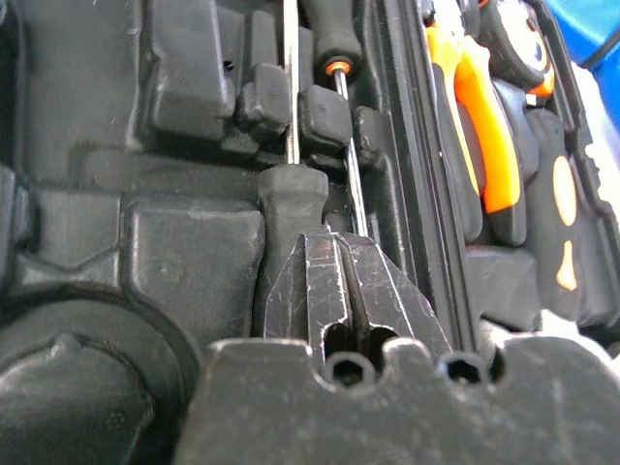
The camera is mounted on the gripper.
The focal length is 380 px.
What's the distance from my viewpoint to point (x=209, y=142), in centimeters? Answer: 11.6
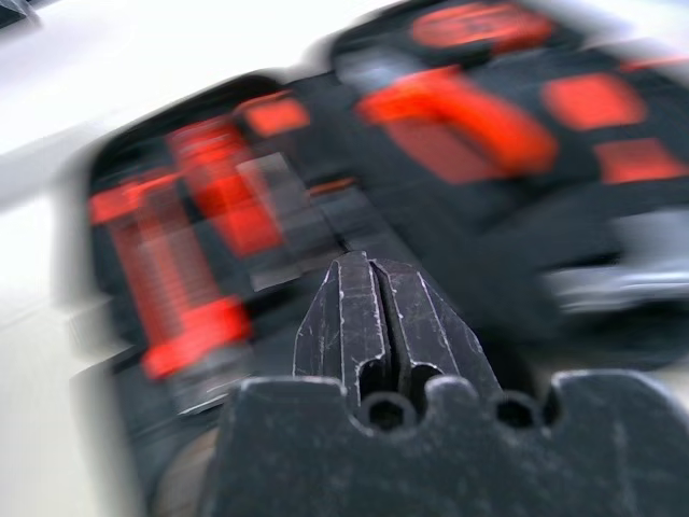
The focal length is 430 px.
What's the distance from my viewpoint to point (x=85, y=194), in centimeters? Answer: 22.6
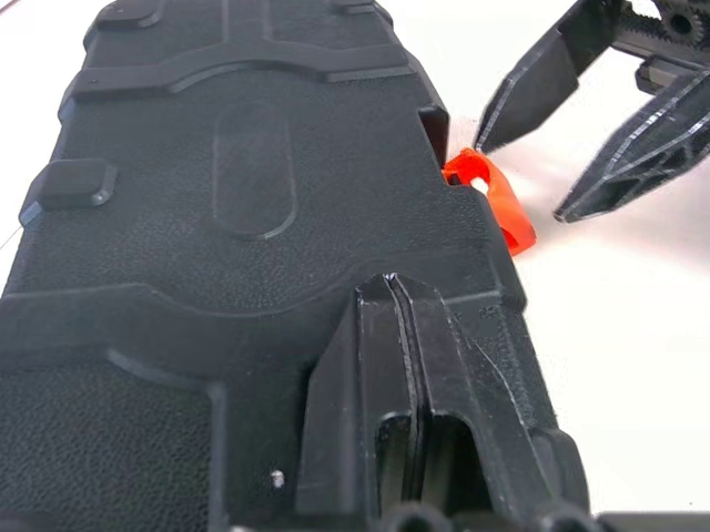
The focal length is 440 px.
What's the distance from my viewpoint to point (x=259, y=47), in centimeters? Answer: 15.1
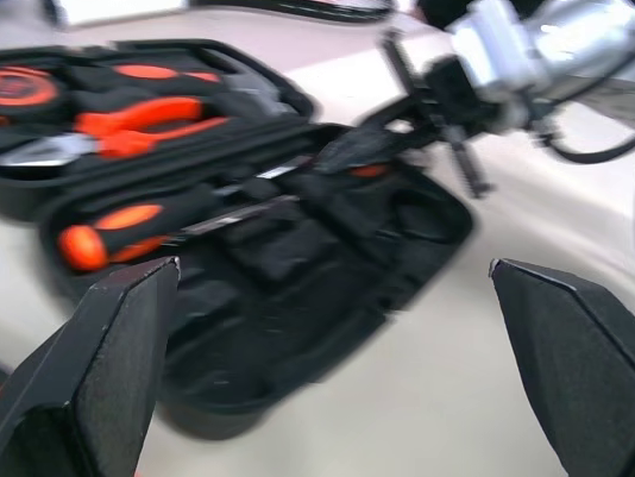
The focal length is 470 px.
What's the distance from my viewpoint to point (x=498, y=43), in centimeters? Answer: 27.0
